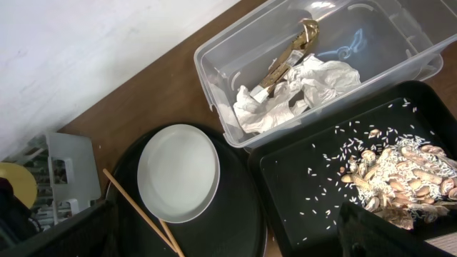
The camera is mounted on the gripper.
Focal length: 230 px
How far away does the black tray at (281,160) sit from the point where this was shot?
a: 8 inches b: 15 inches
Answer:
b
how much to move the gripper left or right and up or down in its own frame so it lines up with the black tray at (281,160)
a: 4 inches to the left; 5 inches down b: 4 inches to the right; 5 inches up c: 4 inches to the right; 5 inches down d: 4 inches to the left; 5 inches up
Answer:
c
